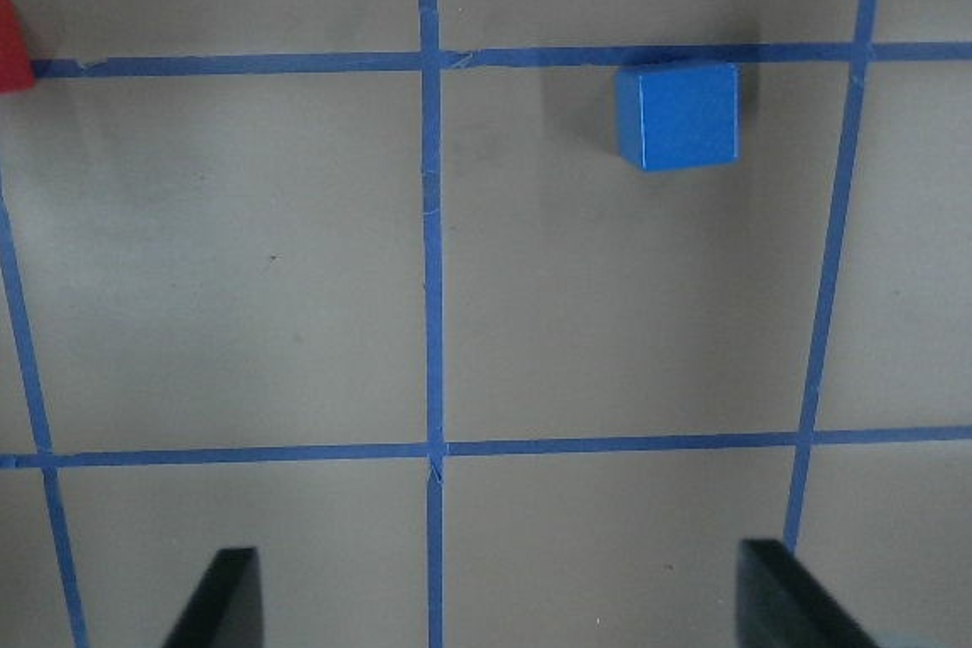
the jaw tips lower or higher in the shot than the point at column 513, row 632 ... higher
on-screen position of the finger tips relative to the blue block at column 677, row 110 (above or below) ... below
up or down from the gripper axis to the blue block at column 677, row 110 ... up
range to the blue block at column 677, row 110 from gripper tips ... 11 inches
